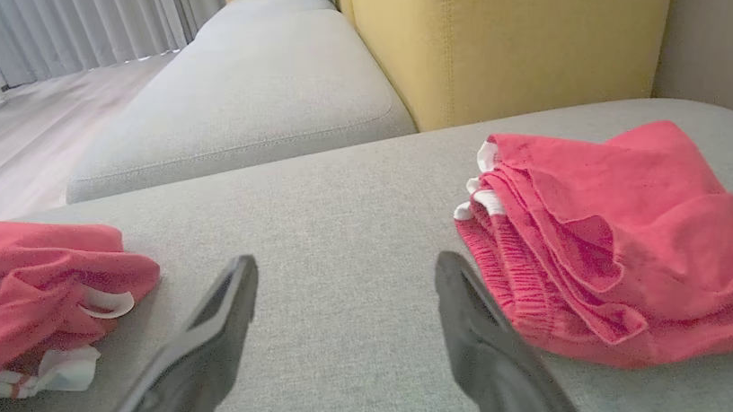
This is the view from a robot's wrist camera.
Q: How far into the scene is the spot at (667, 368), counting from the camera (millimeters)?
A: I'd estimate 208 millimeters.
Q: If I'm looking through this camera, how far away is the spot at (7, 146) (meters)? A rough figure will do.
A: It's roughly 2.07 meters from the lens.
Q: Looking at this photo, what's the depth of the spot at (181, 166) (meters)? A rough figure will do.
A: The spot at (181, 166) sits about 0.64 meters away.
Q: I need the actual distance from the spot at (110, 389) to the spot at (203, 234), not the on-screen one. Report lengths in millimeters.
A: Roughly 143 millimeters in a straight line.
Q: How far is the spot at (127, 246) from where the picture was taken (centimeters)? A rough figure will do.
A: Estimated at 36 centimeters.
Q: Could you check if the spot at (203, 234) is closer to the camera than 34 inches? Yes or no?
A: yes
